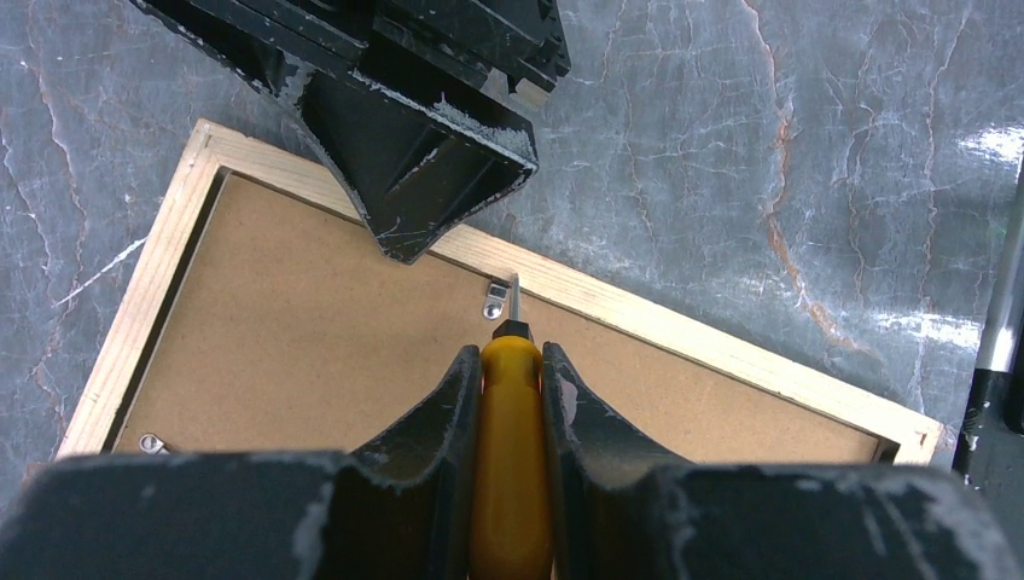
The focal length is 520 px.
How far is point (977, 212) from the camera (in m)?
0.24
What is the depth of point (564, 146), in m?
0.23
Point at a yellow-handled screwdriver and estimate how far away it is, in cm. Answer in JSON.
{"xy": [510, 526], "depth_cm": 8.9}
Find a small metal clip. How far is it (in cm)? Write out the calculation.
Position in the image: (495, 296)
Endpoints: (489, 319), (500, 281)
Span in pixels = sqrt((500 - 489)**2 + (319 - 281)**2) = 40 px
Real span ~ 1.7 cm
Depth = focal length * real span / span in pixels = 520 * 1.7 / 40 = 22.1 cm
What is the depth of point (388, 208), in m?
0.17
